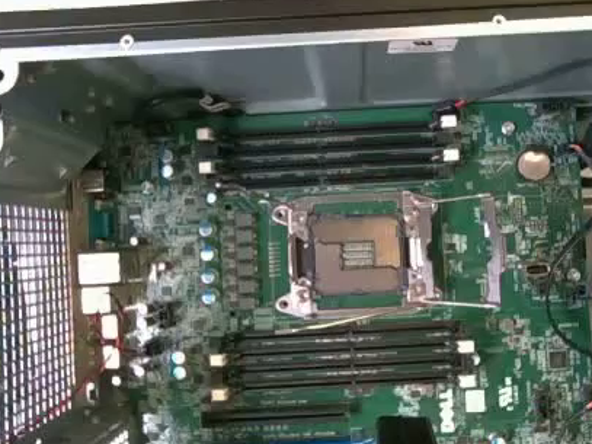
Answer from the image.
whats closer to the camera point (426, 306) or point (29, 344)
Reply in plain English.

Point (29, 344).

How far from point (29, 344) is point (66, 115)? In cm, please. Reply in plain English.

roughly 11.4 centimeters

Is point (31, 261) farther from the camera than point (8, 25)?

yes

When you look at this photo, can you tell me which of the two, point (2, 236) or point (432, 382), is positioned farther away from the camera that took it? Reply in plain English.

My answer is point (432, 382).

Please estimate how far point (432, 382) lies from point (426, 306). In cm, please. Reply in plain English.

Roughly 4.7 centimeters in a straight line.

